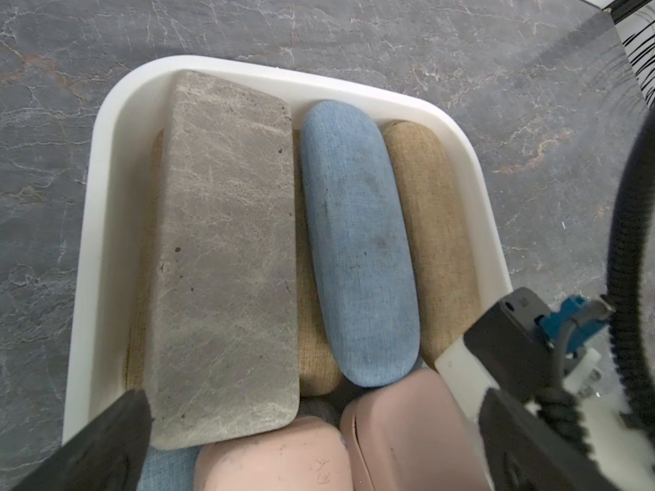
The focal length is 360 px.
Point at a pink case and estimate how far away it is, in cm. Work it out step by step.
Pixel: (279, 472)
Edge pixels: (195, 466), (350, 466)
Size in pixels = 350 − 195 = 155 px
Real size ≈ 6.8 cm
Depth = focal length × real size / size in pixels = 360 × 6.8 / 155 = 15.8 cm
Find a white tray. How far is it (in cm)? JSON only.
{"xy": [131, 115], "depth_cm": 18.1}
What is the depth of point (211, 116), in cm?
18.2
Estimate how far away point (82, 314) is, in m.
0.141
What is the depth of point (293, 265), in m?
0.182
